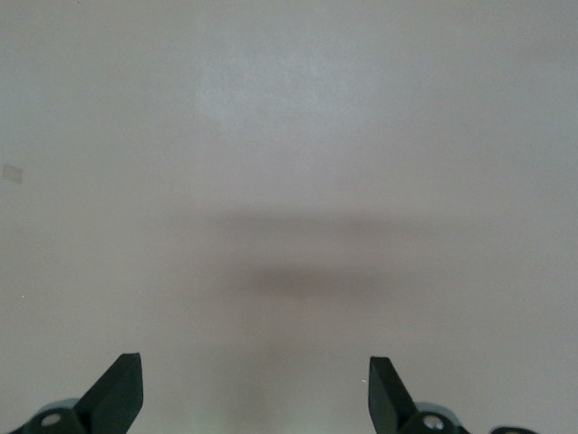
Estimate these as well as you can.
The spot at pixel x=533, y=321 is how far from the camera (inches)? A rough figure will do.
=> It's 23 inches away.
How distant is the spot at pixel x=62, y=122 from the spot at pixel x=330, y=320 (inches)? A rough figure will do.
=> Just about 19 inches.
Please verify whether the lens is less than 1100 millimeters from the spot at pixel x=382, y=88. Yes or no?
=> Yes.
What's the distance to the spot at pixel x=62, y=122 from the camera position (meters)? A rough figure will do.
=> It's roughly 0.55 meters from the lens.
